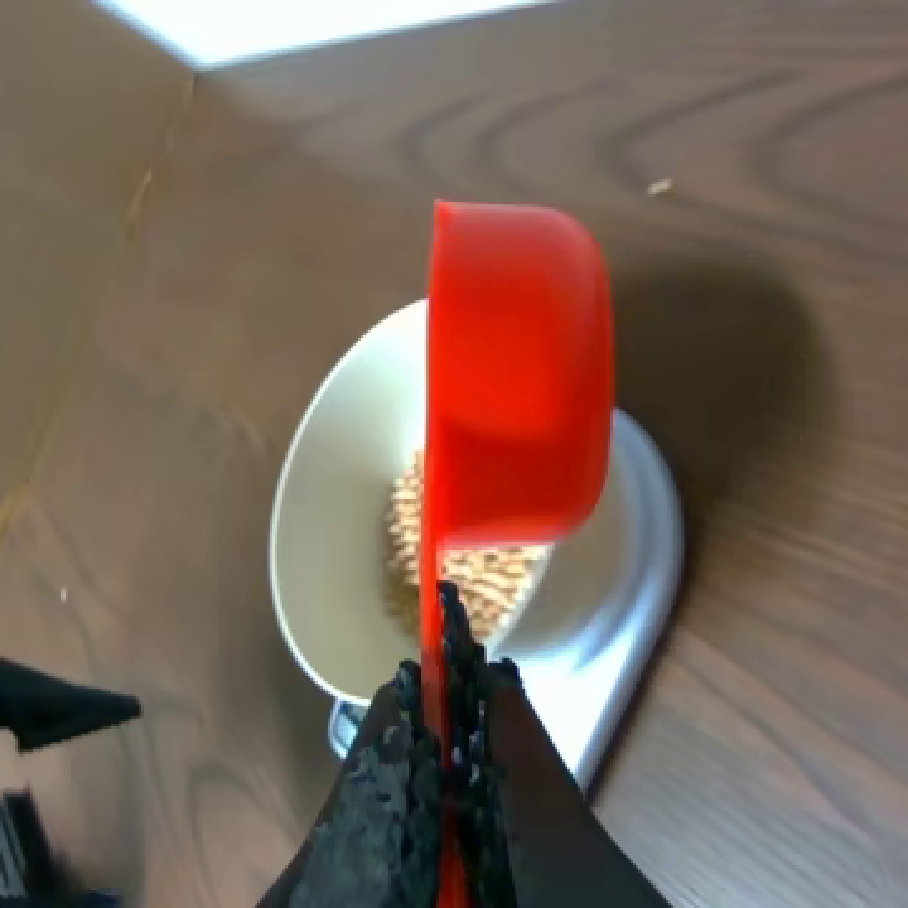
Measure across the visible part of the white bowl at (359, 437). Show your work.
Actual span ≈ 15.7 cm
Edges: (340, 696), (352, 346)
Span in pixels = √((352 − 340)² + (696 − 346)²) = 350 px
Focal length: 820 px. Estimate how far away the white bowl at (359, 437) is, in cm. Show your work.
Depth = focal length × actual span ÷ span in pixels = 820 × 15.7 ÷ 350 = 36.8 cm
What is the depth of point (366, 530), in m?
0.400
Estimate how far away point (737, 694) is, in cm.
31.1
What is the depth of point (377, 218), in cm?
59.3
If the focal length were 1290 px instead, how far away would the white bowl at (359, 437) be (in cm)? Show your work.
Depth = focal length × actual span ÷ span in pixels = 1290 × 15.7 ÷ 350 = 57.9 cm
